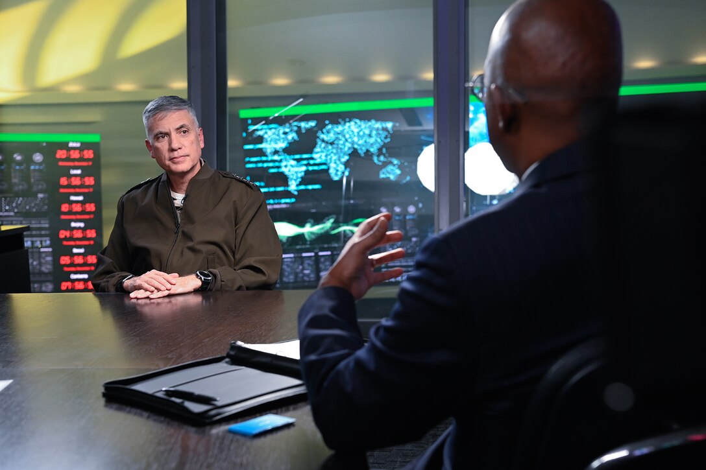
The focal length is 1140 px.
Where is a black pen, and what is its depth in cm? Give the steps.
Pixel: (189, 395)
Edges: (161, 390), (219, 399)
Size in the image = √((219 − 161)² + (399 − 390)²) = 59 px
True size ≈ 10.3 cm
Depth = focal length × true size / size in the image = 1140 × 10.3 / 59 = 199.0 cm
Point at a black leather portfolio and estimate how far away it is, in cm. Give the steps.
Pixel: (215, 386)
Edges: (104, 396), (301, 377)
Size in the image = √((301 − 104)² + (396 − 377)²) = 198 px
True size ≈ 36.2 cm
Depth = focal length × true size / size in the image = 1140 × 36.2 / 198 = 208.4 cm
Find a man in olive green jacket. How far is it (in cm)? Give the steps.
Pixel: (187, 220)
Edges: (161, 97), (202, 289)
Size in the image = √((202 − 161)² + (289 − 97)²) = 196 px
True size ≈ 60.4 cm
Depth = focal length × true size / size in the image = 1140 × 60.4 / 196 = 351.3 cm
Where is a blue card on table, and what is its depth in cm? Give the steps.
Pixel: (261, 424)
Edges: (229, 430), (295, 419)
Size in the image = √((295 − 229)² + (430 − 419)²) = 67 px
True size ≈ 11.5 cm
Depth = focal length × true size / size in the image = 1140 × 11.5 / 67 = 195.7 cm
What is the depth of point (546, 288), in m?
1.73
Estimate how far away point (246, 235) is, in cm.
351.6
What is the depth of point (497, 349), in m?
1.74
